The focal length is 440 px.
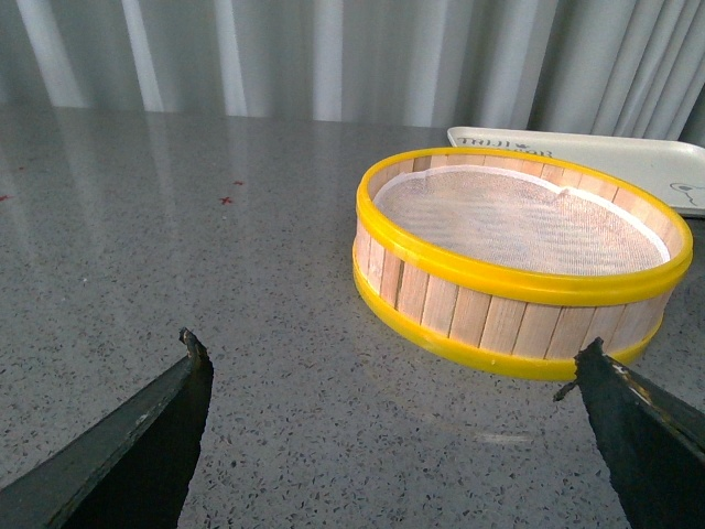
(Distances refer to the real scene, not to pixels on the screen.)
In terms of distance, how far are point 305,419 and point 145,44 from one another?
679 mm

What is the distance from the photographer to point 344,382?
24.1 cm

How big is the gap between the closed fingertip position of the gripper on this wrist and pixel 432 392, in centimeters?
14.7

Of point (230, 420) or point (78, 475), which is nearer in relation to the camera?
point (78, 475)

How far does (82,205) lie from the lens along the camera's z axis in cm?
42.0

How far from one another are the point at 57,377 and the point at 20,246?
0.18 metres

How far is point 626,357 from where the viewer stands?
0.26 m

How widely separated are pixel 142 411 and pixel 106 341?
218 mm

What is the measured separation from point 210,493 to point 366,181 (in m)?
0.22

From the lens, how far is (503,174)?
40.6cm

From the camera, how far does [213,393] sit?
23.0cm

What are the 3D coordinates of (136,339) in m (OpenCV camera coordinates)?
(-0.130, 0.042, 0.263)

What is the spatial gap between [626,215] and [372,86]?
1.625 feet

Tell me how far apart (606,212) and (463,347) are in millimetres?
203

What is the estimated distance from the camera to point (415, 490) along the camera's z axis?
189 millimetres

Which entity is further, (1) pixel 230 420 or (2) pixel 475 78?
(2) pixel 475 78

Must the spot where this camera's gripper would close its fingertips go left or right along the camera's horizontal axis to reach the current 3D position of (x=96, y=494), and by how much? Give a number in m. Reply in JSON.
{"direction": "left", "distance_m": 0.045}

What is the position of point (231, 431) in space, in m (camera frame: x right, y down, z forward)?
(-0.058, 0.078, 0.212)

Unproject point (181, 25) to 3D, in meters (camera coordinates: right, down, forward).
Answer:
(-0.264, -0.380, 0.675)

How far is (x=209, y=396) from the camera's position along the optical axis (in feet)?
0.32

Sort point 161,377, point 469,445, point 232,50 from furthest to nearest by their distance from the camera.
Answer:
point 232,50 → point 469,445 → point 161,377

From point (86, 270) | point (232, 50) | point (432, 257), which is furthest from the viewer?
point (232, 50)

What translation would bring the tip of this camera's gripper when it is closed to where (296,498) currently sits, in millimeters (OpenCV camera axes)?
(-32, 75, 83)

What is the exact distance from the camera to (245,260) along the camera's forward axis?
0.35m

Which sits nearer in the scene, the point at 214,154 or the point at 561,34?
the point at 214,154

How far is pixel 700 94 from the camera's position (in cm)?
70.9

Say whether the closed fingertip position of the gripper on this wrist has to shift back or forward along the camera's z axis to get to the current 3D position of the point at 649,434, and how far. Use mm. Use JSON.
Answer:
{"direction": "back", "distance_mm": 23}
